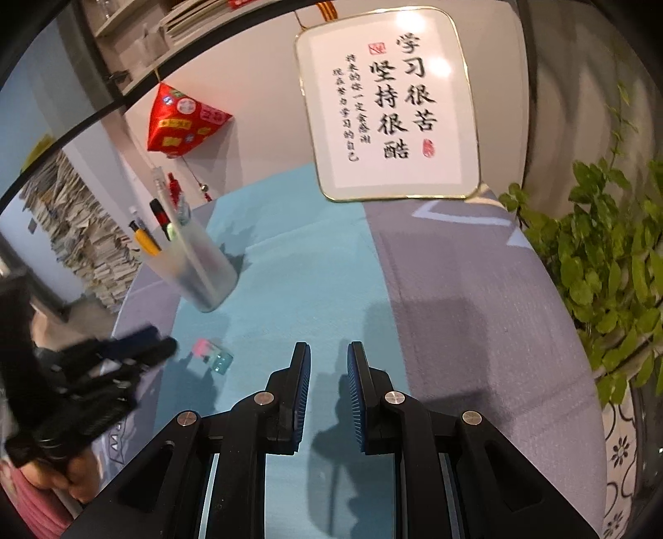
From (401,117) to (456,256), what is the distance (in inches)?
6.30

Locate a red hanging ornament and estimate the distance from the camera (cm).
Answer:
[182,120], 38.9 cm

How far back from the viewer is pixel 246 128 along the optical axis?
518mm

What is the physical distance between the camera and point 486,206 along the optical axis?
0.232 metres

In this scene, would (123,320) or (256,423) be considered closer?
(256,423)

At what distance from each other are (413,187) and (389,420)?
25.4 cm

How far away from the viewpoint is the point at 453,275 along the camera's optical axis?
20.1cm

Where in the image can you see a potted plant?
(613, 265)

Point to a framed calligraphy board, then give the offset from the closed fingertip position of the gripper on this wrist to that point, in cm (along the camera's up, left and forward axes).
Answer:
(390, 104), offset (23.1, -6.5, 9.3)

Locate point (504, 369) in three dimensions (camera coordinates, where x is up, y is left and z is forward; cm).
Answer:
(-6.1, -12.2, 14.1)

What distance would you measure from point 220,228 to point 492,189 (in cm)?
76.6

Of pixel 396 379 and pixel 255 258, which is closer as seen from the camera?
pixel 396 379

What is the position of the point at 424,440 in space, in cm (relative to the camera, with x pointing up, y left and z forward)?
(-4.2, -2.6, 5.6)

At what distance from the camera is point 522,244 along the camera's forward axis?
19.2 centimetres

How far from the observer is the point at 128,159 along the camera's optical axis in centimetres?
47.5

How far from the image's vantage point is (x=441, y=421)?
0.224 ft

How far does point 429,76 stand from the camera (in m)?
0.189

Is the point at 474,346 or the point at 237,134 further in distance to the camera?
the point at 237,134

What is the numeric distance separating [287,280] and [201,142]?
1.582ft

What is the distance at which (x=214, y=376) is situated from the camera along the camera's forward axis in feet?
0.692
